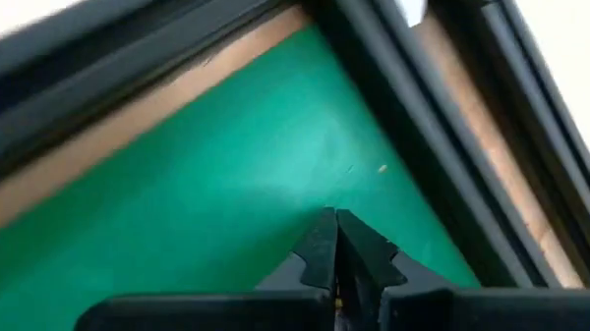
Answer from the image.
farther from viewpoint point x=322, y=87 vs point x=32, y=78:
point x=322, y=87
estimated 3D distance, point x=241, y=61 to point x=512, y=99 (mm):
112
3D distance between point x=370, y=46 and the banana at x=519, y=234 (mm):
Not visible
